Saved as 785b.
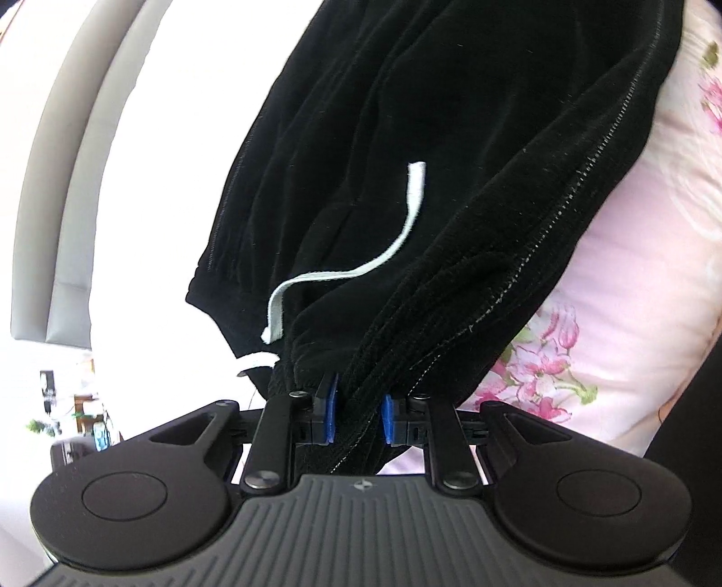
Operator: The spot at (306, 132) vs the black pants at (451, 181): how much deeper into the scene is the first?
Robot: about 0.071 meters
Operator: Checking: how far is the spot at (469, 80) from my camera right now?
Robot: about 0.189 meters
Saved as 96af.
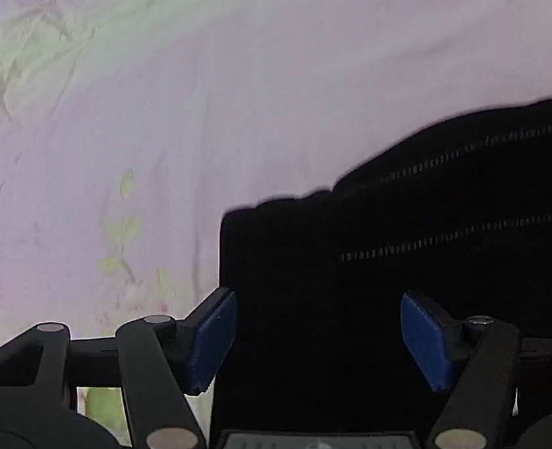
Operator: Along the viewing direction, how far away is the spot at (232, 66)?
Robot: about 0.389 meters
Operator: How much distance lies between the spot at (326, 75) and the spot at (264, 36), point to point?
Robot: about 0.084 meters
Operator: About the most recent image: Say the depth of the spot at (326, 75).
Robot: about 0.342 meters
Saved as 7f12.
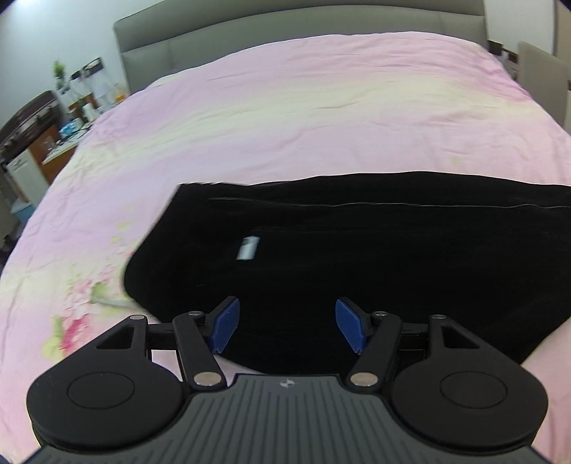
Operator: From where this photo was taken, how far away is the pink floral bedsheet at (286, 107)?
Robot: about 0.577 meters
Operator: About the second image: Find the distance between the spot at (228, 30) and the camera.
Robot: about 0.414 meters
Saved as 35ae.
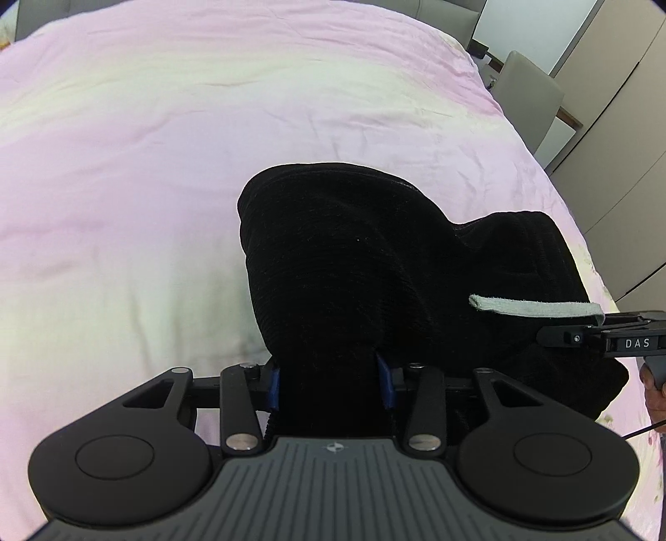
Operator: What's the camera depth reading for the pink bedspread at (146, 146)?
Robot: about 0.319 meters
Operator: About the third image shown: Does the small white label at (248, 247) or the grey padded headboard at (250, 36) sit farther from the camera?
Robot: the grey padded headboard
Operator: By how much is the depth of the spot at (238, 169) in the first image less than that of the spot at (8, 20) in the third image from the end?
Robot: 0.277 meters
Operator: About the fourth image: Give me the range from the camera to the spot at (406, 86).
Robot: about 0.584 meters
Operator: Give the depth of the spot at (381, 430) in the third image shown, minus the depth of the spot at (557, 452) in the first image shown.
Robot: -0.020 meters
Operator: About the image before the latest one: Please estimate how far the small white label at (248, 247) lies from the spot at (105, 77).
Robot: about 1.552 meters
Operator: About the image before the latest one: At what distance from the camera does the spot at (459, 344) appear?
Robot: about 0.073 meters
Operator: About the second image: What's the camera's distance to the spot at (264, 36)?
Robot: about 0.389 meters
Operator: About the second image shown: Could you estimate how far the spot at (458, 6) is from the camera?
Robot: about 0.320 meters
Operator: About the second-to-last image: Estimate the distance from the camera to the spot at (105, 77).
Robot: about 1.038 meters
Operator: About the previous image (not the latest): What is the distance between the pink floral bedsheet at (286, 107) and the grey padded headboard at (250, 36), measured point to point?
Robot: about 0.641 meters
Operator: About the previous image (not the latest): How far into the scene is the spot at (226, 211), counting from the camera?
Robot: about 0.331 meters
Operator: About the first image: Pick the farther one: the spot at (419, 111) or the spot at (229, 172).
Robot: the spot at (229, 172)
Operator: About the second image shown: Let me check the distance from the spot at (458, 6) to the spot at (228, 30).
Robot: about 0.205 meters
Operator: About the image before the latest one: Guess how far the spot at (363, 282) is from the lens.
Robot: about 0.265 meters
